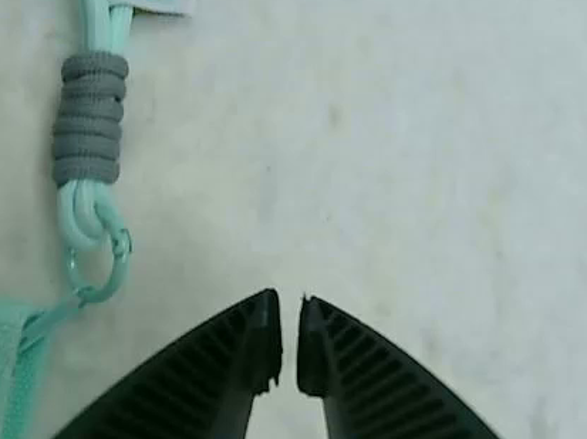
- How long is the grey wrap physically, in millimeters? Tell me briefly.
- 38 mm end to end.
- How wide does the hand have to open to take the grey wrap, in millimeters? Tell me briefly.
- Roughly 17 mm.
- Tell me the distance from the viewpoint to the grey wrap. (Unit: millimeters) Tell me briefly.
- The grey wrap sits about 183 mm away.
